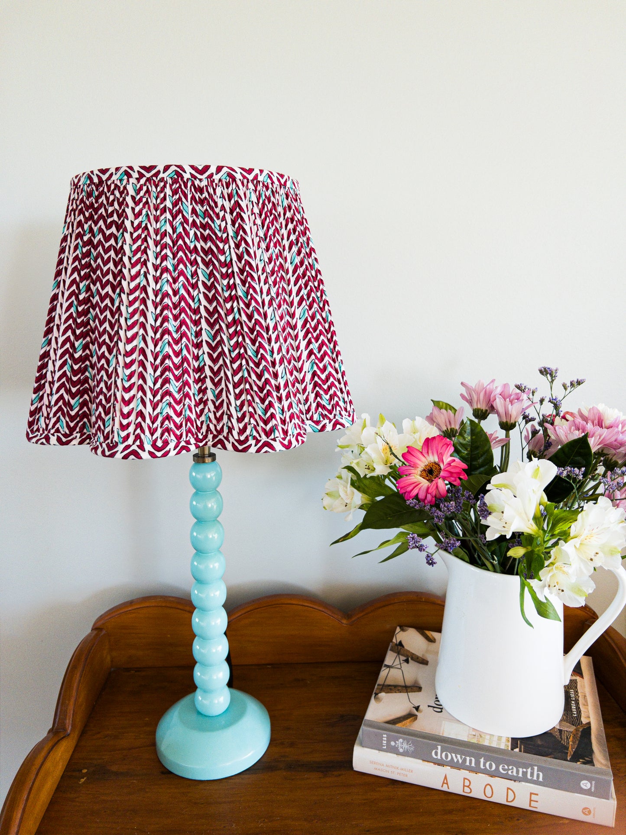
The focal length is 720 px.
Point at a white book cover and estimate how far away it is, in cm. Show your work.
Pixel: (485, 787)
Endpoints: (352, 756), (613, 814)
Size in pixels = sqrt((613 - 352)**2 + (814 - 756)**2) = 267 px
Actual size ~ 26.5 cm
Depth = focal length * actual size / size in pixels = 720 * 26.5 / 267 = 71.5 cm
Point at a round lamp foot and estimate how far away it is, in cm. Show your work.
Pixel: (213, 738)
Endpoints: (157, 748), (269, 727)
Size in pixels = sqrt((269 - 157)**2 + (748 - 727)**2) = 114 px
Actual size ~ 12.1 cm
Depth = focal length * actual size / size in pixels = 720 * 12.1 / 114 = 76.4 cm
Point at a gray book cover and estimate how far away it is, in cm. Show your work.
Pixel: (474, 749)
Endpoints: (374, 694), (607, 761)
Size in pixels = sqrt((607 - 374)**2 + (761 - 694)**2) = 242 px
Actual size ~ 24.8 cm
Depth = focal length * actual size / size in pixels = 720 * 24.8 / 242 = 73.8 cm
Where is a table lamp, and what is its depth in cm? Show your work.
Pixel: (189, 374)
Endpoints: (177, 165), (218, 775)
Size in pixels = sqrt((218 - 177)**2 + (775 - 165)**2) = 611 px
Actual size ~ 53.8 cm
Depth = focal length * actual size / size in pixels = 720 * 53.8 / 611 = 63.4 cm
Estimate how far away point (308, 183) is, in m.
0.873
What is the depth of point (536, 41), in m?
0.838
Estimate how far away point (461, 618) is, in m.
0.741
